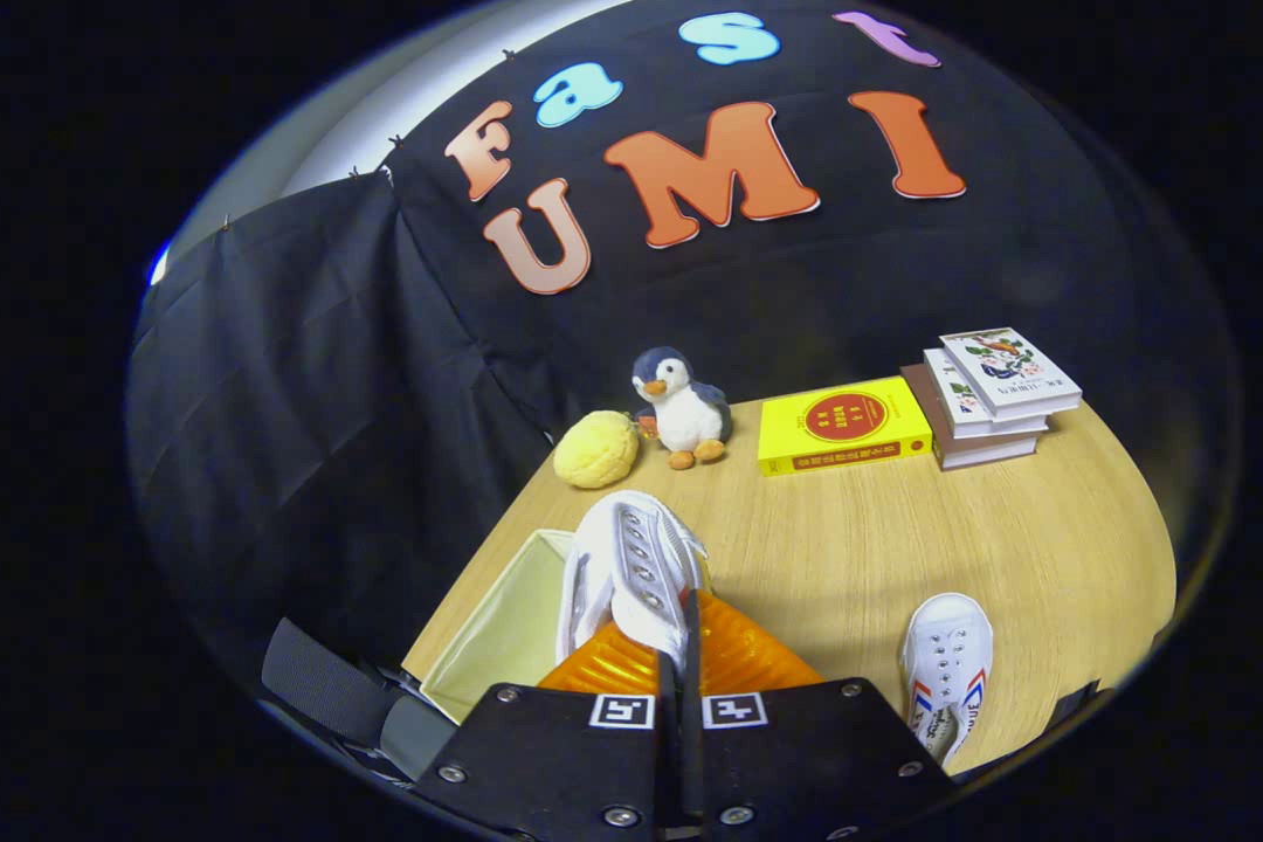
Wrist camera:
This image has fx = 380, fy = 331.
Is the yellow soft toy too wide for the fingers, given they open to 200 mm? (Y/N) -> N
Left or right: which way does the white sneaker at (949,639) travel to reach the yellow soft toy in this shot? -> left
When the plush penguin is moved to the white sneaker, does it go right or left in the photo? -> right
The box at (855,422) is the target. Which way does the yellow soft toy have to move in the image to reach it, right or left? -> right
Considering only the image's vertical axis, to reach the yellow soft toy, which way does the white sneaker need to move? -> up
